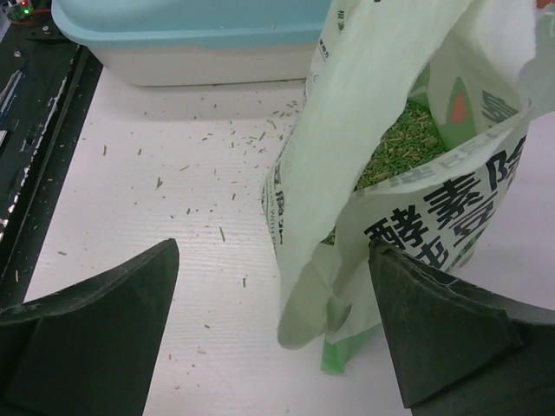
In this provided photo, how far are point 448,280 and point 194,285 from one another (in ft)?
0.86

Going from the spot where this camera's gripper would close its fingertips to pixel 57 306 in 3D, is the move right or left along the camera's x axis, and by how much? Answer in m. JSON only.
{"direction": "left", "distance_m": 0.049}

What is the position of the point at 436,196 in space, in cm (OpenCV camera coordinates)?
(6.9, -0.6, 14.6)

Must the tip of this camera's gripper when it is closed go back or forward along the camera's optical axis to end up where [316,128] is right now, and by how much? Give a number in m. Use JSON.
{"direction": "back", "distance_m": 0.027}

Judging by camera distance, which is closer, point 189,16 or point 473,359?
point 473,359

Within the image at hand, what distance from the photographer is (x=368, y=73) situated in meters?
0.12

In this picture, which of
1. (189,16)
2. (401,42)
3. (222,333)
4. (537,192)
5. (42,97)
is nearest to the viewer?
(401,42)

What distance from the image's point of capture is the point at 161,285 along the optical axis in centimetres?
12.8

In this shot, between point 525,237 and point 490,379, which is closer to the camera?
point 490,379

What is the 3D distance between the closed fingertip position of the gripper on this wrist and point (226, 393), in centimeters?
19.4

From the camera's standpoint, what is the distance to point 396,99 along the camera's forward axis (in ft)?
0.35

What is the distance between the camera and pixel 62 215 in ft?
1.18

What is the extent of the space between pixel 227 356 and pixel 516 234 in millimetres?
303

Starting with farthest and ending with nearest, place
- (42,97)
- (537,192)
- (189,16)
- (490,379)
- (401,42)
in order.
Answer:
1. (42,97)
2. (537,192)
3. (189,16)
4. (401,42)
5. (490,379)

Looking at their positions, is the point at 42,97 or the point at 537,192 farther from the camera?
the point at 42,97

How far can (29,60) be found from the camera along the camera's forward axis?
1.511 feet

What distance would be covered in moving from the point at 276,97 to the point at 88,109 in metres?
0.24

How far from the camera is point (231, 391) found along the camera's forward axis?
0.924ft

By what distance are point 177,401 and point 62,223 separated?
0.22 meters

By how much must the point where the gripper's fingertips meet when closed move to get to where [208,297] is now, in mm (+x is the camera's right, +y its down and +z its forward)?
(-63, 66, 167)

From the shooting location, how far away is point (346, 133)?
11.3 centimetres

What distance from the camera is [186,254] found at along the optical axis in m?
0.34

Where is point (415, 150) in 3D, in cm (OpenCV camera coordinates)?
(9.9, -4.2, 24.1)

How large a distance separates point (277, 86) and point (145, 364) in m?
0.38

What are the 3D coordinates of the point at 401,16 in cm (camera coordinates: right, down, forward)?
(4.2, -6.5, 11.3)

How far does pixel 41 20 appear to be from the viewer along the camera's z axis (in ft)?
1.60

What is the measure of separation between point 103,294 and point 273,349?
23.6 centimetres
